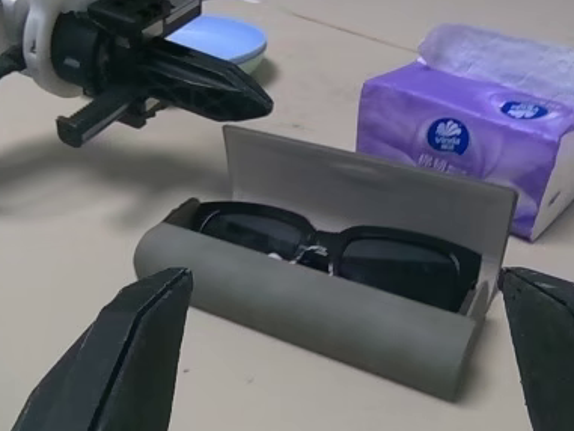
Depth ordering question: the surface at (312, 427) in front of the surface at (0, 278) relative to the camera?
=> Yes.
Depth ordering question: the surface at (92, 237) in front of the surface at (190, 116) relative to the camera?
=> Yes.
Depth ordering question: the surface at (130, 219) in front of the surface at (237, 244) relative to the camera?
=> No.
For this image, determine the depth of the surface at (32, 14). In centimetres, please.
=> 31.9
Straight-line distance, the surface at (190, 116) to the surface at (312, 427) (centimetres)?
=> 31.5
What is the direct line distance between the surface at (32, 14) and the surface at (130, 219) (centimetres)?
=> 12.0
